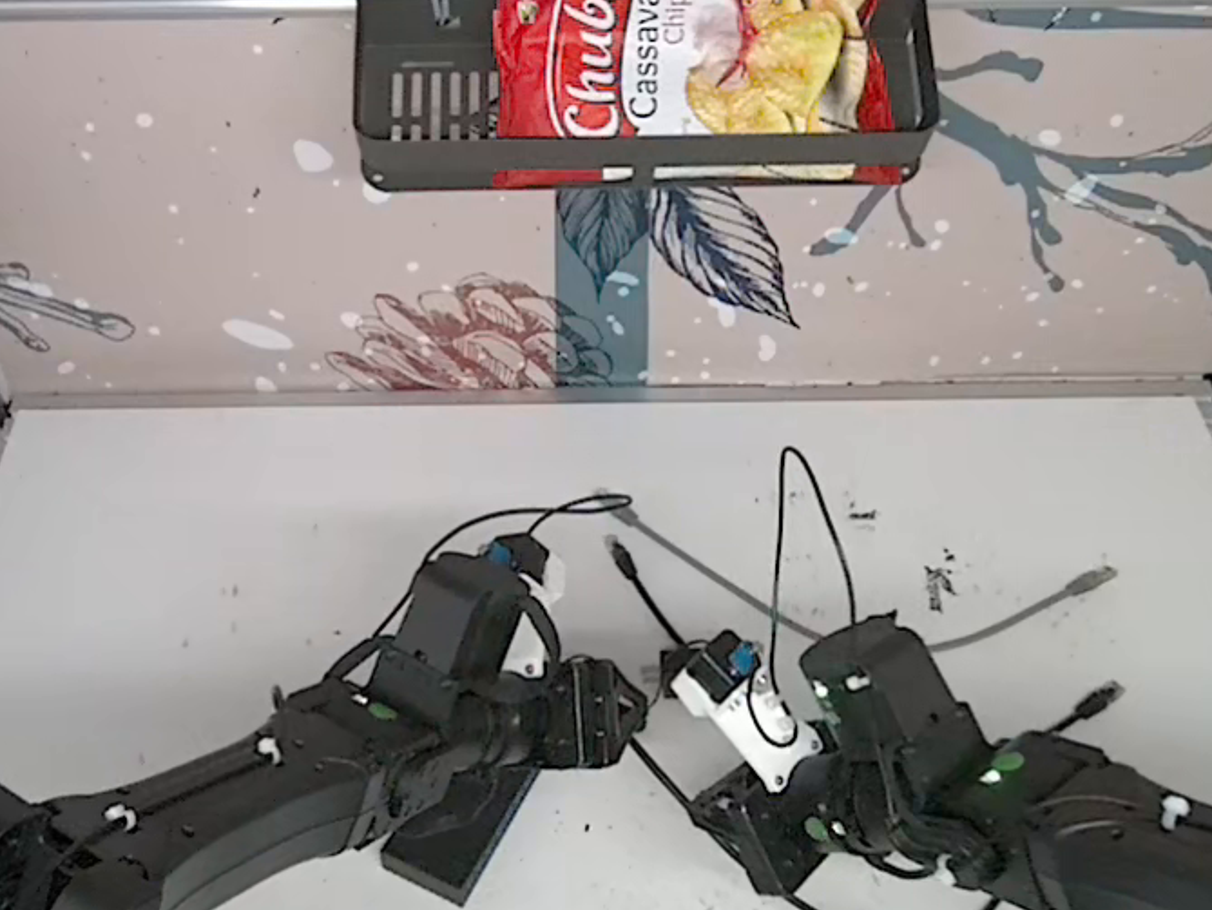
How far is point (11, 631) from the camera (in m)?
1.08
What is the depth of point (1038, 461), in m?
1.21
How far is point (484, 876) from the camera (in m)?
0.93
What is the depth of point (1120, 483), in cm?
119.0
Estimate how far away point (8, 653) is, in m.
1.07
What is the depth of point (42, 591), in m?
1.11
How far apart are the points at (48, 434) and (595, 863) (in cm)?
69.0
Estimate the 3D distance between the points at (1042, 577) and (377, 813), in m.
0.67
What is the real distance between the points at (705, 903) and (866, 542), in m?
0.38
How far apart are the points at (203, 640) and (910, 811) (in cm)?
61.2
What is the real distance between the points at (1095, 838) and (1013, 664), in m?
0.50
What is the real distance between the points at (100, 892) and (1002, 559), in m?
0.85
